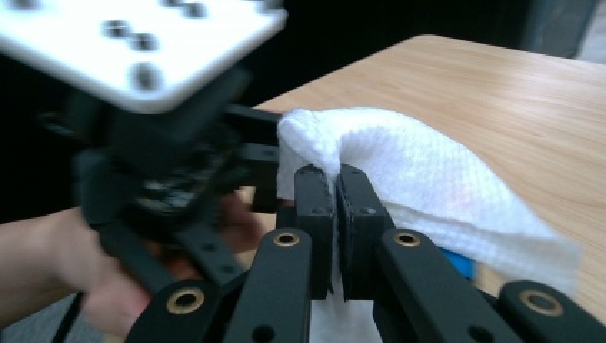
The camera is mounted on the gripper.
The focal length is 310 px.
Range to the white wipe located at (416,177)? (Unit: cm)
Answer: about 14.2cm
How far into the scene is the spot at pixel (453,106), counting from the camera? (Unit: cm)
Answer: about 36.9cm
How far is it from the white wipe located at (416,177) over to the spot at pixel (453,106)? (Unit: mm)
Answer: about 273mm
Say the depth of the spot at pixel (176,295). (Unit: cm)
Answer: about 6.7cm
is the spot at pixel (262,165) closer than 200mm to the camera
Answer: yes
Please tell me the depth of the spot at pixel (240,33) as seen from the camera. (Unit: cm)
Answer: about 6.8cm
